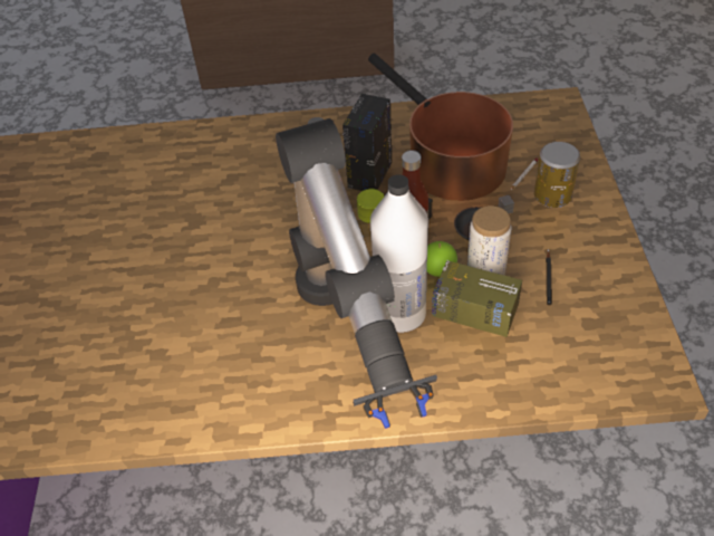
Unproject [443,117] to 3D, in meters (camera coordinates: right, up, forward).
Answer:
(0.179, 0.311, 1.684)

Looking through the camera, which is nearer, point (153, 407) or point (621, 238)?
point (153, 407)

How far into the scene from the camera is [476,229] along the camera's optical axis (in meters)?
1.36

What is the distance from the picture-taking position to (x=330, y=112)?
5.927 feet

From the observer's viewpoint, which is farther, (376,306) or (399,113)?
(399,113)

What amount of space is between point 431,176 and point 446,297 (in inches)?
12.37

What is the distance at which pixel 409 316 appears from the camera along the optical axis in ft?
4.50

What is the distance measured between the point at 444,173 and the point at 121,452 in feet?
2.52

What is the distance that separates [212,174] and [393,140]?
38.8 cm

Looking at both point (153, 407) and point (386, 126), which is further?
point (386, 126)

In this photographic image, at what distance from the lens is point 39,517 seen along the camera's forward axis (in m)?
2.00

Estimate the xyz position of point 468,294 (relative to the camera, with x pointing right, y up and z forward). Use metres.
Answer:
(0.186, -0.044, 1.362)

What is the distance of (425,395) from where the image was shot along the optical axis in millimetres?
1153

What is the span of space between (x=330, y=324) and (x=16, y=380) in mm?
541

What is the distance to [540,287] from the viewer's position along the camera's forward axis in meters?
1.45

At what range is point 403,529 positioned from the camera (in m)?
1.93

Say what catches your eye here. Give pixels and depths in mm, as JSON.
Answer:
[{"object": "bottle", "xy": [403, 251], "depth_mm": 1245}, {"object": "box", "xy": [476, 298], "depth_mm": 1355}, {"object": "jar", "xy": [490, 239], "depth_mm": 1361}]

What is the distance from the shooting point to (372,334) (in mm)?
1165
